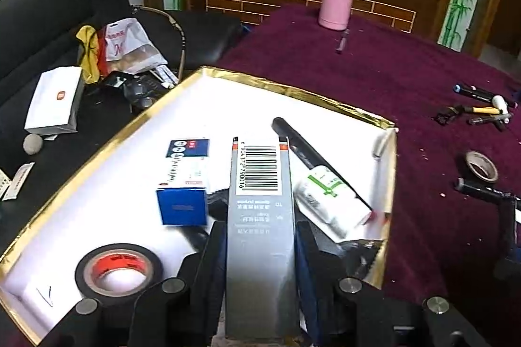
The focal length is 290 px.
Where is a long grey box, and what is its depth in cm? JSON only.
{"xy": [260, 214], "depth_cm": 11.6}
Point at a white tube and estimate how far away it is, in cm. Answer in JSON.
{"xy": [332, 200], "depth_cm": 21.5}
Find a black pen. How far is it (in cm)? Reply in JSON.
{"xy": [305, 147], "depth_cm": 28.3}
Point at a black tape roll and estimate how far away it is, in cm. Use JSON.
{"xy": [117, 269], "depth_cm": 18.0}
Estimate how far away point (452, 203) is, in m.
0.26
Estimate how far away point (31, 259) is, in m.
0.16
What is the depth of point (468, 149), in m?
0.33
